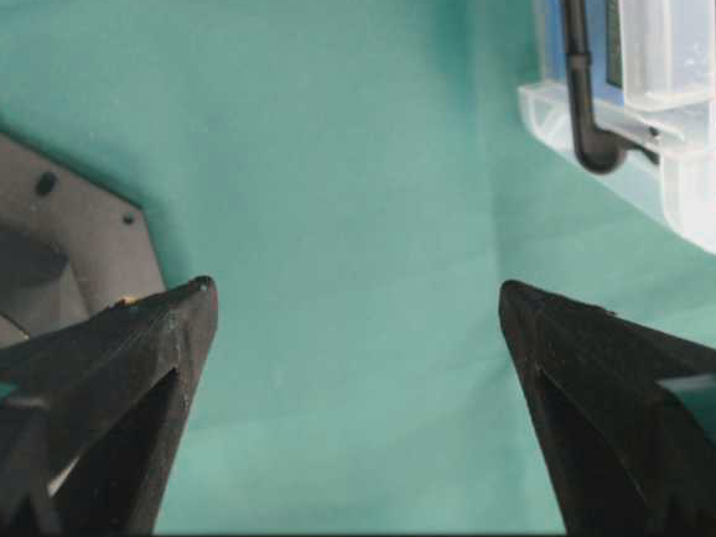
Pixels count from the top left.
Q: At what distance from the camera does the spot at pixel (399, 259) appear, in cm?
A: Its depth is about 44.2 cm.
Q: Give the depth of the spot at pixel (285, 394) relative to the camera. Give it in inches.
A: It's roughly 18.2 in from the lens.
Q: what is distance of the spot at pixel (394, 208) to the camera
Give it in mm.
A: 430 mm, roughly.
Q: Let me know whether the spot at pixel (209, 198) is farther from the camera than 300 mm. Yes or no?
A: Yes
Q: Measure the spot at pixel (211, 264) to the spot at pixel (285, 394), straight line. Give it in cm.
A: My estimate is 9.2 cm.
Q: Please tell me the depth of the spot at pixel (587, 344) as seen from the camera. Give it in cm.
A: 11.8 cm or so.
